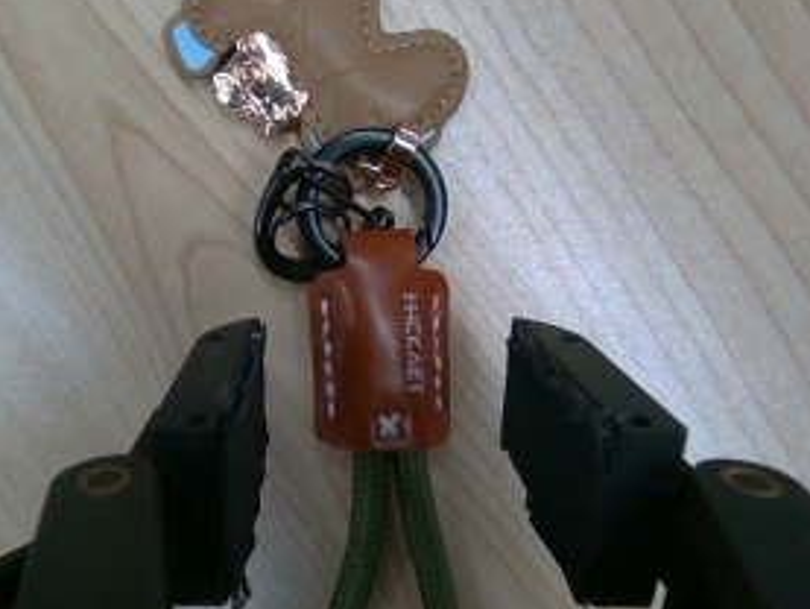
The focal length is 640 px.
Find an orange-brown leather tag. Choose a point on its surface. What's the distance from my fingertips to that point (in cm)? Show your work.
Where the fingertips would meet: pixel (382, 370), depth ~ 11.2 cm
Orange-brown leather tag: pixel (378, 300), depth ~ 11.3 cm
Ahead = object depth - fingertip depth = 11.3 - 11.2 = 0.1 cm
Right of the fingertips ~ -0.1 cm
Down from the fingertips ~ -1.2 cm
Straight-line distance = sqrt(ahead**2 + right**2 + down**2) = sqrt(0.1**2 + (-0.1)**2 + (-1.2)**2) = 1.2 cm
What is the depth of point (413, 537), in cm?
12.4
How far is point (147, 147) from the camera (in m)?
0.126
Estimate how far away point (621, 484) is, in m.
0.070
